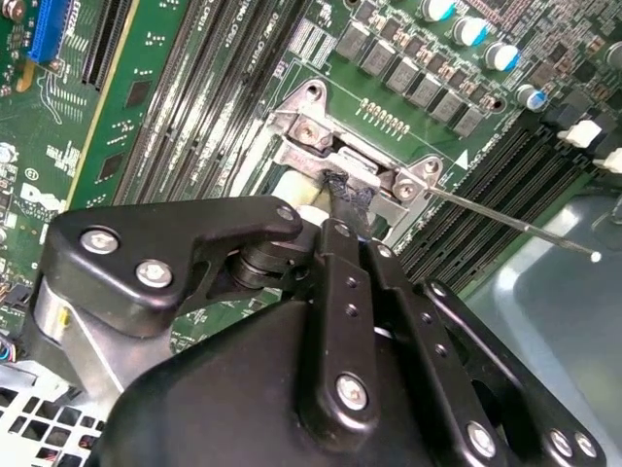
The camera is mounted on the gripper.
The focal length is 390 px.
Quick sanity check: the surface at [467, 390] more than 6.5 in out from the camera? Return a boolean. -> False
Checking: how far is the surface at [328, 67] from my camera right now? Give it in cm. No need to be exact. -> About 14 cm.
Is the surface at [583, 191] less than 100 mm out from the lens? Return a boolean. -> False
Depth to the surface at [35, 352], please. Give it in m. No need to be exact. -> I'd estimate 0.08 m.
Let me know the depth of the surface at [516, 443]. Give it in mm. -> Approximately 83 mm.
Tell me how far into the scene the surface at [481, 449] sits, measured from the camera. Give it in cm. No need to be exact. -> About 6 cm.
